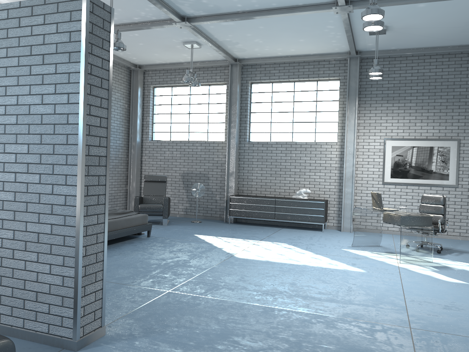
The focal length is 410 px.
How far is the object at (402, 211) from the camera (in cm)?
622.2
